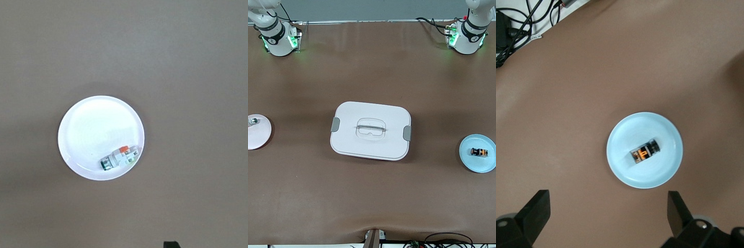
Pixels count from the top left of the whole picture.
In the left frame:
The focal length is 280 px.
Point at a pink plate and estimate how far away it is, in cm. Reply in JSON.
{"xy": [84, 134], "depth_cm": 60.3}
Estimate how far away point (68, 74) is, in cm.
57.8
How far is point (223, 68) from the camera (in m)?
0.582
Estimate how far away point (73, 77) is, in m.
0.580
